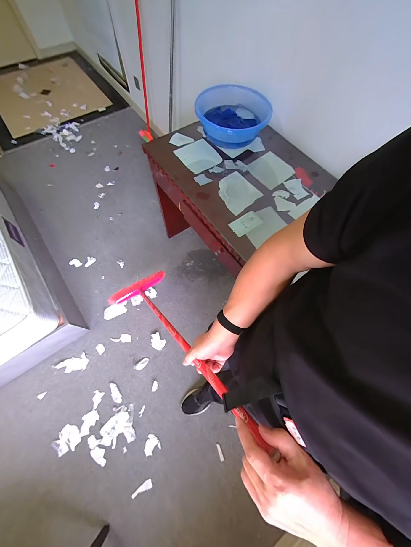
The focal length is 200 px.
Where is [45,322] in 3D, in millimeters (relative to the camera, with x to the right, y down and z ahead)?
(-808, 246, 1030)

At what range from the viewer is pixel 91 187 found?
1.79m

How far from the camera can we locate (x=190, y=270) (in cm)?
149.8

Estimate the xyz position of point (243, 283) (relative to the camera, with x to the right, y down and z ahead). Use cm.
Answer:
(7.9, 2.1, 42.1)

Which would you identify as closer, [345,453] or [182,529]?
[345,453]

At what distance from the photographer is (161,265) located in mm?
1508

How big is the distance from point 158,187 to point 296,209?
2.489 feet

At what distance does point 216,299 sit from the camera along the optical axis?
1.42 meters

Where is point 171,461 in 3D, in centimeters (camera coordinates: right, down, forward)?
(-17.7, 98.0, 106.4)

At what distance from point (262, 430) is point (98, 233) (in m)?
1.64

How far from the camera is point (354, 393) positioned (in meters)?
0.21

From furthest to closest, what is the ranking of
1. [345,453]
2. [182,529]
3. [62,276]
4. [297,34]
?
[62,276], [182,529], [297,34], [345,453]

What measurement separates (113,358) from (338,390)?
4.293 feet

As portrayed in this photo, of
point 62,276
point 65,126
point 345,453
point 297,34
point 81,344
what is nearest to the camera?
point 345,453

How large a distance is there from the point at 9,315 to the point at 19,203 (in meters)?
1.18

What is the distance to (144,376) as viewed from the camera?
1.20 meters

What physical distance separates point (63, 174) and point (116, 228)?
0.87 meters

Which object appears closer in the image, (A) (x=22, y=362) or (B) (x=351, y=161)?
(B) (x=351, y=161)

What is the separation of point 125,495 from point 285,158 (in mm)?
1786

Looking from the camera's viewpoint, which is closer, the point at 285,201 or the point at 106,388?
the point at 285,201

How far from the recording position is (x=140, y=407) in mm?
1143

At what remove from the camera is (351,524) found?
25.0 cm

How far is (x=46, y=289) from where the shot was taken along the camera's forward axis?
44.22 inches
